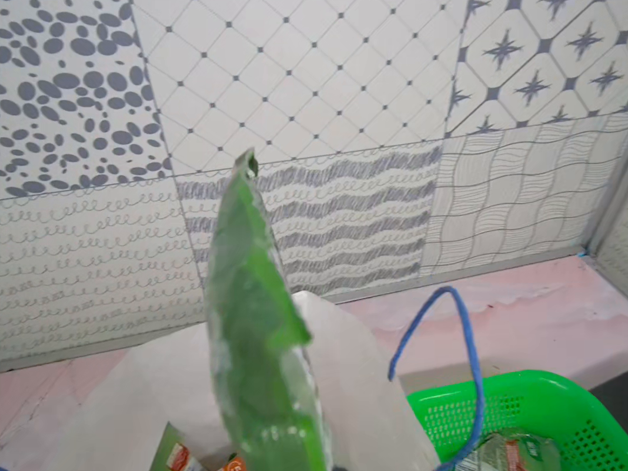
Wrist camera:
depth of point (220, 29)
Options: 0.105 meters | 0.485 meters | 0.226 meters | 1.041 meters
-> 0.485 meters
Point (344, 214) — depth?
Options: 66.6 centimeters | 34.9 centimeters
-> 66.6 centimeters
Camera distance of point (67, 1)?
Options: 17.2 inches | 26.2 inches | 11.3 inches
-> 17.2 inches
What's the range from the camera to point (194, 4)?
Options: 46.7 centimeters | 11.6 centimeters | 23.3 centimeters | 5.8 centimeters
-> 46.7 centimeters
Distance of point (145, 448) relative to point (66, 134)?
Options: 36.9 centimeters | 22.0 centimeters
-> 36.9 centimeters
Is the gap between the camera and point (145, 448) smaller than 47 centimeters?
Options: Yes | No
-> Yes
